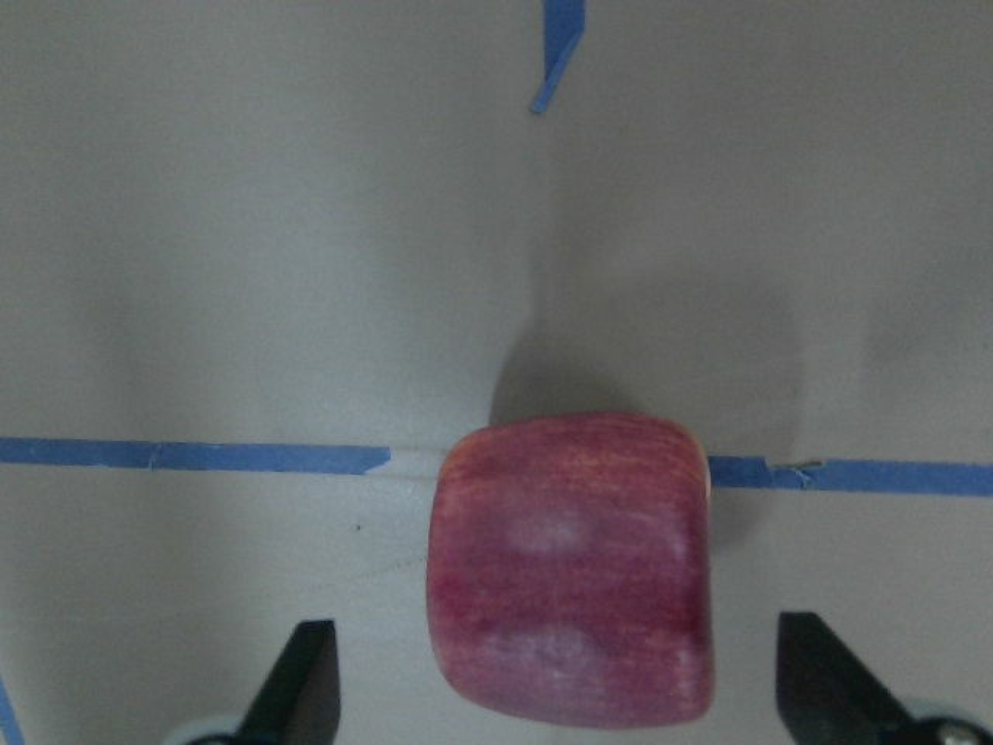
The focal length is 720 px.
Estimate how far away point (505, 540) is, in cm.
15.4
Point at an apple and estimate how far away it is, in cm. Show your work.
Position in the image: (570, 575)
Endpoints: (428, 575), (708, 567)
Span in the image = sqrt((708 - 428)^2 + (575 - 567)^2) = 280 px
Real span: about 6.0 cm
Depth = focal length * real span / span in the image = 720 * 6.0 / 280 = 15.4 cm
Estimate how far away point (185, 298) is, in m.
0.216
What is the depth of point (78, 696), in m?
0.287
